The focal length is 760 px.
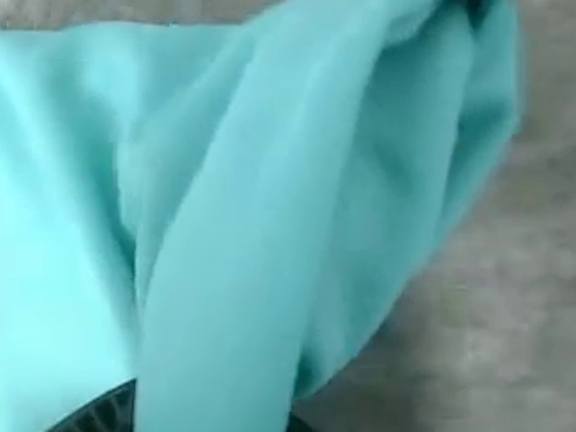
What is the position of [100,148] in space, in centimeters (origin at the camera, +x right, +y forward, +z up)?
(-4.2, 17.0, 1.5)

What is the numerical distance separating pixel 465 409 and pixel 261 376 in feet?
0.305

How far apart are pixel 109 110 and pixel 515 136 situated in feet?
0.299

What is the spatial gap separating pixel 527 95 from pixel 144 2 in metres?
0.096

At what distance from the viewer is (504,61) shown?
0.157 m

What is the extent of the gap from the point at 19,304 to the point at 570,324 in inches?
5.07

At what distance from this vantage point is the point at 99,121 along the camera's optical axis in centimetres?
17.0

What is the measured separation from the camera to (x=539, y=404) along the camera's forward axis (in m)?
0.180

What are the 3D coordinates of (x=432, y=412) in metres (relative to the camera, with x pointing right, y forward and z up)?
(0.035, 0.186, -0.048)

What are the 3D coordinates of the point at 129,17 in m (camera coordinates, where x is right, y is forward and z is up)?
(-0.041, 0.198, 0.050)

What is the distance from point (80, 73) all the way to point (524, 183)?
10.3 centimetres

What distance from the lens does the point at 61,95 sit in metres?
0.169

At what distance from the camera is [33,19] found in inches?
8.04

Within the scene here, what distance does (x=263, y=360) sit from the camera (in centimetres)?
10.7

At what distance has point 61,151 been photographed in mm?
169

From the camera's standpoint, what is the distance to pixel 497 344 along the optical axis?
181mm

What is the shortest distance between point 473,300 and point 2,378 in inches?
4.58

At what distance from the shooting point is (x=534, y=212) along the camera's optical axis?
0.178 metres
